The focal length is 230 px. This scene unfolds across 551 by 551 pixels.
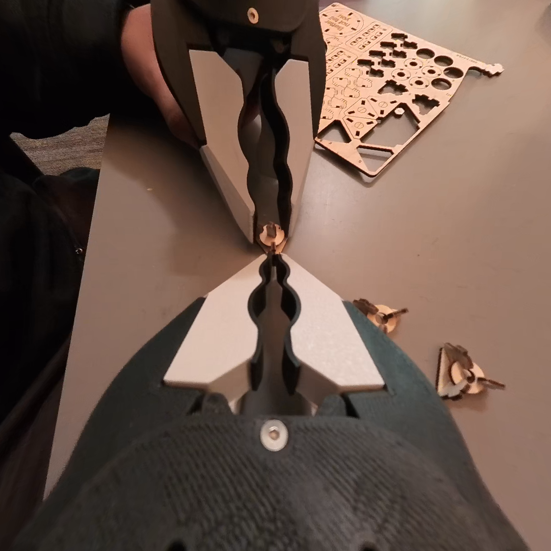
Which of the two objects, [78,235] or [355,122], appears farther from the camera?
[78,235]

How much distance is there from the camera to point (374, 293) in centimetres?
15.8

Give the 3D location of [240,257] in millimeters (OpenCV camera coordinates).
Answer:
(-26, -13, 170)

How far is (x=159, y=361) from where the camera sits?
70mm

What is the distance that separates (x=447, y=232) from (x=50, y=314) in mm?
349

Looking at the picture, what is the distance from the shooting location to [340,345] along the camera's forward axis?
0.246ft

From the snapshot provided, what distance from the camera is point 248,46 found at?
131 millimetres

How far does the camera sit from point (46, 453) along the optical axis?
194 millimetres

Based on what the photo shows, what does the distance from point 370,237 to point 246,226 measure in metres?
0.09

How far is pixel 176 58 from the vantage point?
10.9cm

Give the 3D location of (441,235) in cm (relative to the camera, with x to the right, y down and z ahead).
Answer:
(12.2, -2.9, 17.0)

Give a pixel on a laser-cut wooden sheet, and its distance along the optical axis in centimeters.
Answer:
(387,89), 22.3 centimeters

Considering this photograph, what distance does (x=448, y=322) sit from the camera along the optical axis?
149mm

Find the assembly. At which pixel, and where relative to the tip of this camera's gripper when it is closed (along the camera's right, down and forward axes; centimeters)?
[269,235], offset (-0.4, -1.4, 1.2)

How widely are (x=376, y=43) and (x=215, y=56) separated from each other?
22.7 cm

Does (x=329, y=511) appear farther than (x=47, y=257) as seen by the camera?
No

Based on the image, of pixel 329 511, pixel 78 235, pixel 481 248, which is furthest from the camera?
pixel 78 235

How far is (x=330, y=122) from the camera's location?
8.04 inches

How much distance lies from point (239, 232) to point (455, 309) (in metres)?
0.16
